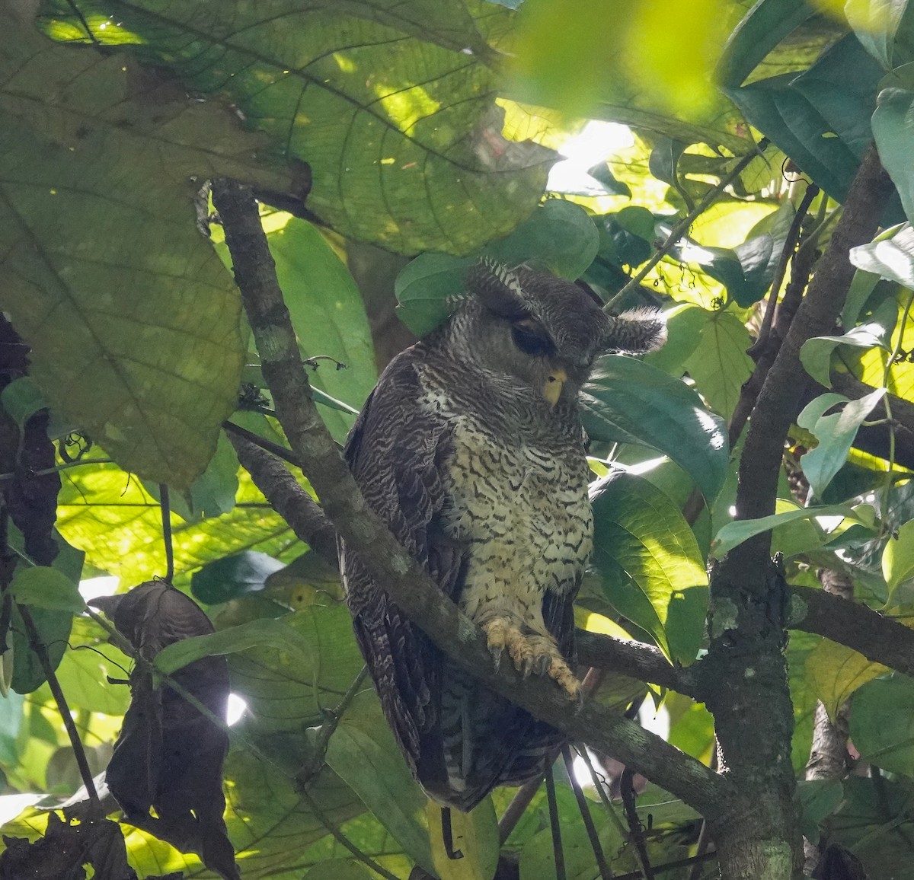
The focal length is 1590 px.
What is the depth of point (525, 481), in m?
1.303
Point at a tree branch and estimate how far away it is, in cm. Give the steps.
Location: (387, 545)
Opposite edges: (213, 183), (711, 814)
Size in pixels = √((711 - 213)² + (814 - 183)²) = 804 px
Real size ≈ 51.1 cm
Depth = focal length × real size / size in pixels = 1590 × 51.1 / 804 = 101.1 cm
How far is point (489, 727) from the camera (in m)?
1.278
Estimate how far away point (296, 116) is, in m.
0.910
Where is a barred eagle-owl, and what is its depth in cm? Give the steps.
Location: (483, 518)
Opposite edges: (446, 801), (519, 270)
Size in pixels = √((519 - 446)² + (801 - 270)²) = 536 px
Real size ≈ 43.4 cm
Depth = focal length × real size / size in pixels = 1590 × 43.4 / 536 = 128.7 cm
